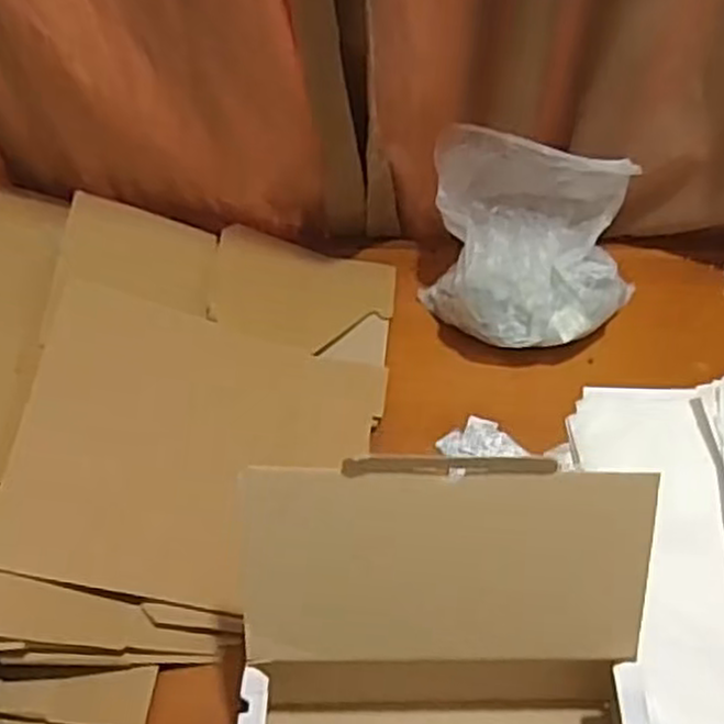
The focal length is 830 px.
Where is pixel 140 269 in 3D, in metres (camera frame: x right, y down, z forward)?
(-0.213, -0.087, 0.841)

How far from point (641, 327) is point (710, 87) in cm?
24.8

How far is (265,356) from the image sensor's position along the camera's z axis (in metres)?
0.837

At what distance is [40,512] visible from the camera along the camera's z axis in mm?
704

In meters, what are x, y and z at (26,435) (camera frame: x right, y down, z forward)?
(-0.279, 0.064, 0.721)

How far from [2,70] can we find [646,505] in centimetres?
62.9

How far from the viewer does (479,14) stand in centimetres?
73.8

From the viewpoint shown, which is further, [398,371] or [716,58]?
[398,371]

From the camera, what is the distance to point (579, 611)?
55.6 centimetres

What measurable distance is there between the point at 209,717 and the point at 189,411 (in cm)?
27.3

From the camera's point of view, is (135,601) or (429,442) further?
(429,442)

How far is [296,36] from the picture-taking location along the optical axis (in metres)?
0.723

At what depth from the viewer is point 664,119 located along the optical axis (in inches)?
31.71

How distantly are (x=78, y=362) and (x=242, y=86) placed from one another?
0.924 feet

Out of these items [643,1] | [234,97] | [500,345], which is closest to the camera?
[643,1]

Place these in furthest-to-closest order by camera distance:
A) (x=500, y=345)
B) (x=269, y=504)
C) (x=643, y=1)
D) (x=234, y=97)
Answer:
(x=500, y=345)
(x=234, y=97)
(x=643, y=1)
(x=269, y=504)

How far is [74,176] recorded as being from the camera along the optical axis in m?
0.872

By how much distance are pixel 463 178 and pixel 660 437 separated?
1.057ft

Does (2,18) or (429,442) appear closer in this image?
(2,18)

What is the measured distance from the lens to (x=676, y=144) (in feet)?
2.710

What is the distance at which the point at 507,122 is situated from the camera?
0.811m

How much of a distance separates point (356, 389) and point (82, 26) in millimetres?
384

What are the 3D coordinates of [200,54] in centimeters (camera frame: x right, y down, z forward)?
(-13.2, -25.4, 73.8)
